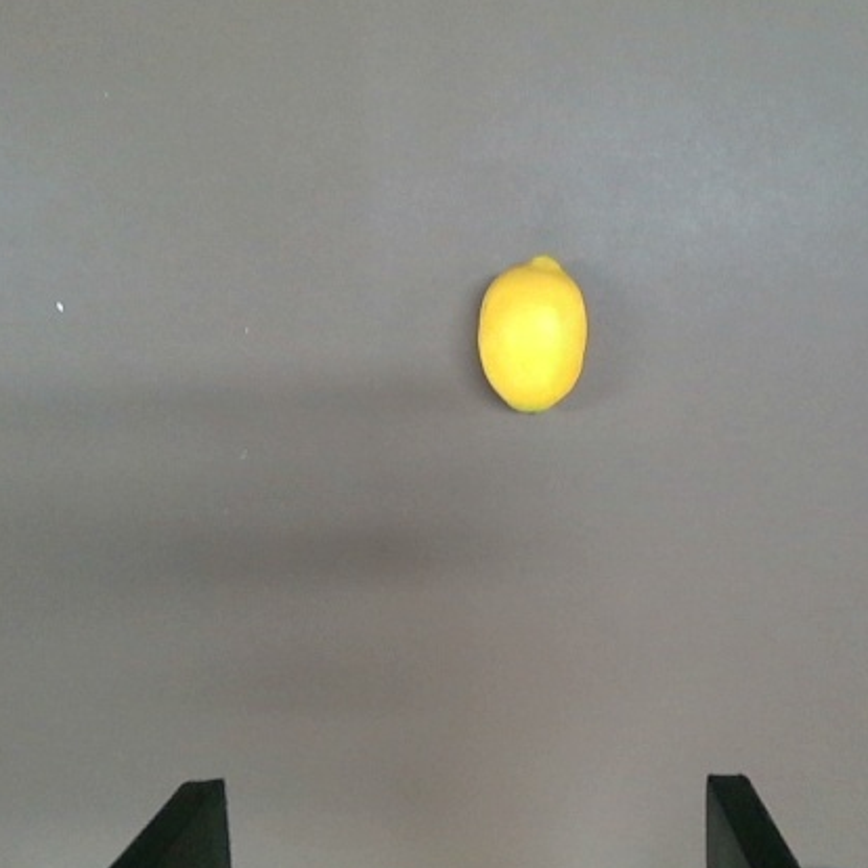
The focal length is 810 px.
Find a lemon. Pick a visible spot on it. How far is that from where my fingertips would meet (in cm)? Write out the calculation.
Where the fingertips would meet: pixel (467, 791), depth ≈ 16.4 cm
Lemon: pixel (531, 315), depth ≈ 45.7 cm
Forward = object depth − fingertip depth = 45.7 − 16.4 = 29.3 cm
Right of the fingertips ≈ 1.7 cm
Down from the fingertips ≈ -16.1 cm
Distance = √(forward² + right² + down²) = √(29.3² + 1.7² + (-16.1)²) = 33.5 cm
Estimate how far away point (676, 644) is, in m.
0.567
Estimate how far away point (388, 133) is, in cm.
48.4
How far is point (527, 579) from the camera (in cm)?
55.5
